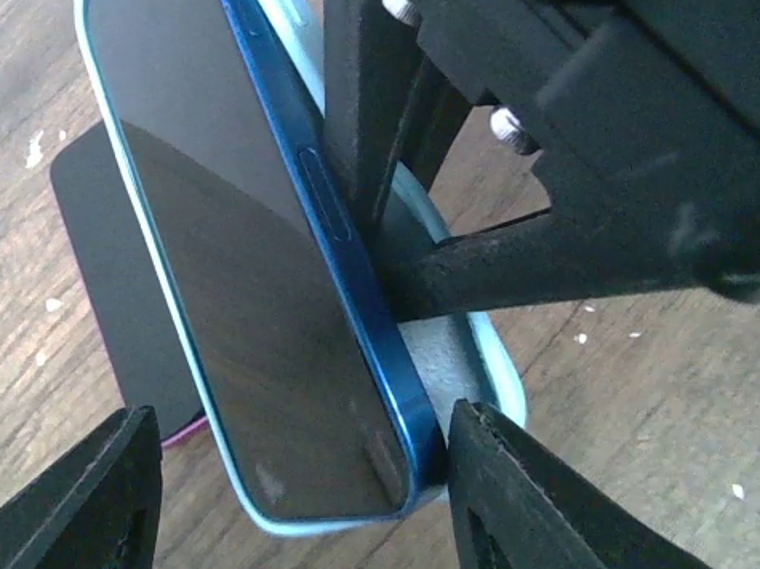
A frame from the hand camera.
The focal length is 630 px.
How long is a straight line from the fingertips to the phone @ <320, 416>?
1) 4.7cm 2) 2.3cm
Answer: 2)
